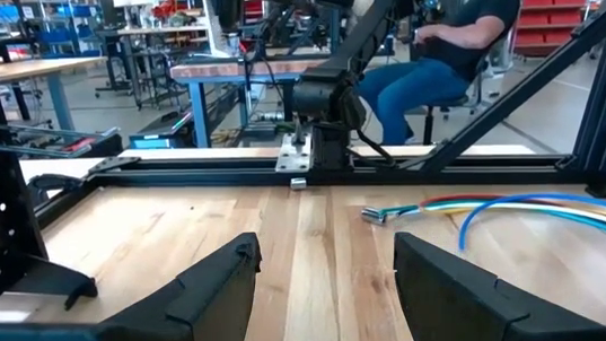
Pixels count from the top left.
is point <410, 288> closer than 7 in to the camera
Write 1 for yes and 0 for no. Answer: 1
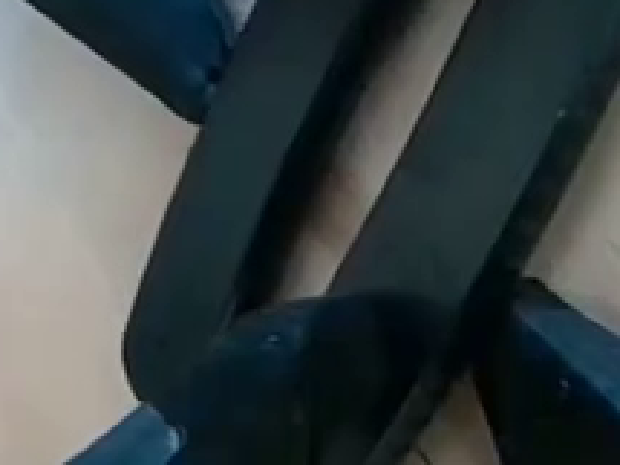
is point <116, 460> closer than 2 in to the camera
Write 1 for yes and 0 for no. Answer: 0
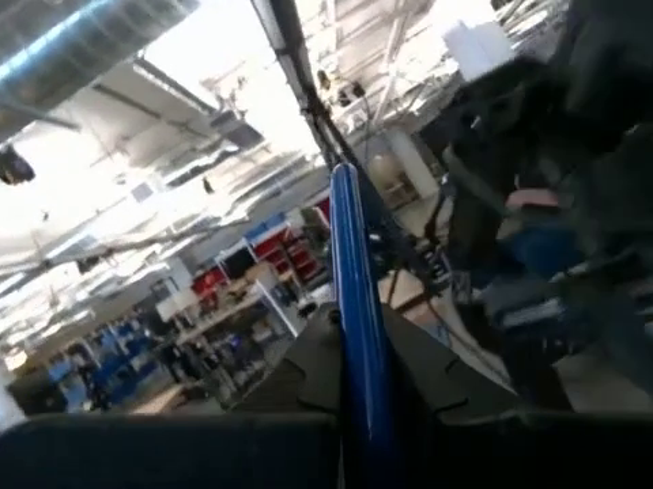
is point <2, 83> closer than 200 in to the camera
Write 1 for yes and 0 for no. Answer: 1
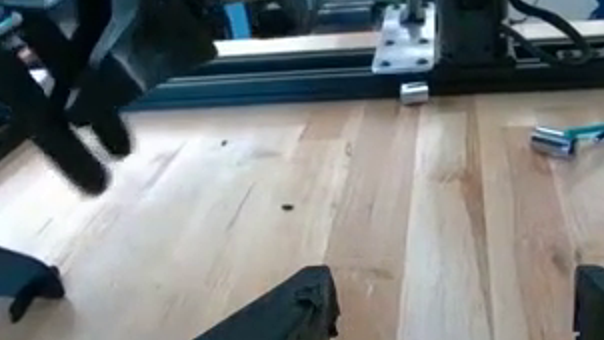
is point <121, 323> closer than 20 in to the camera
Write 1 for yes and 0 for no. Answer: 1
